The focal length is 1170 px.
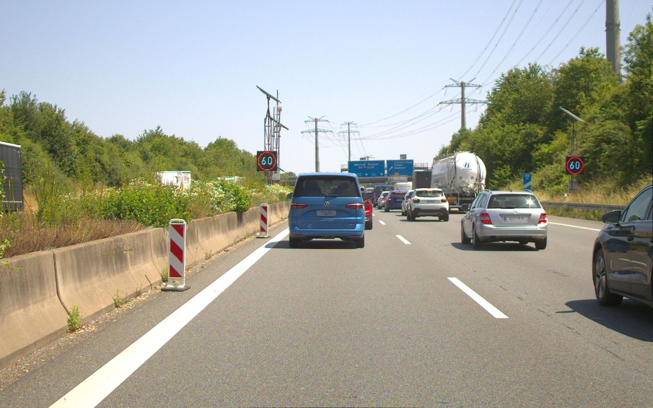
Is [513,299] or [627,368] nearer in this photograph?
[627,368]

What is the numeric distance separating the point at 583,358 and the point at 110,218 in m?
8.96

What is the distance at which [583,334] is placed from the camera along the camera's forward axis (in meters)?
12.0

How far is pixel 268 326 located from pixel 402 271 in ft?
26.9

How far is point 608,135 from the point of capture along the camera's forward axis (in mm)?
77272

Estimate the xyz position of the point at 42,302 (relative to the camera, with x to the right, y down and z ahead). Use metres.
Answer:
(-2.68, 0.97, 11.08)

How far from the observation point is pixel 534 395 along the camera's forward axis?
8591 millimetres

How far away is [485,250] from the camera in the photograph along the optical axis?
27496 millimetres

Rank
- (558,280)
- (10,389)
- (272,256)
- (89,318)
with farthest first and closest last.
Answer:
(272,256) > (558,280) > (89,318) > (10,389)

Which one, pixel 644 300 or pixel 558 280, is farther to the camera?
pixel 558 280

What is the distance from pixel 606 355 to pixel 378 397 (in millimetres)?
3076

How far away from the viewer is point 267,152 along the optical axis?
65.0 m

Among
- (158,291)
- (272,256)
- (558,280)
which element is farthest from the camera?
(272,256)

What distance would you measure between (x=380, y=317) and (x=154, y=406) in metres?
5.78

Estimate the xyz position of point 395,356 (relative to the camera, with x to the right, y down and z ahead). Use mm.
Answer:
(636, 1384, 10366)

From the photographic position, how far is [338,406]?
810 cm

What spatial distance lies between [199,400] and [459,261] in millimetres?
15821

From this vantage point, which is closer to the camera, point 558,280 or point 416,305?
point 416,305

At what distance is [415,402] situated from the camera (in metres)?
8.28

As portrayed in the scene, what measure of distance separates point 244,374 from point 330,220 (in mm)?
18778

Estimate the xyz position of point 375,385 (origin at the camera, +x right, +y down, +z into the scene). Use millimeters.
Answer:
(396, 1413, 8920)

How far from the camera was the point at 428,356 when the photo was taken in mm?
10371

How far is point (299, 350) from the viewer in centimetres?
1092
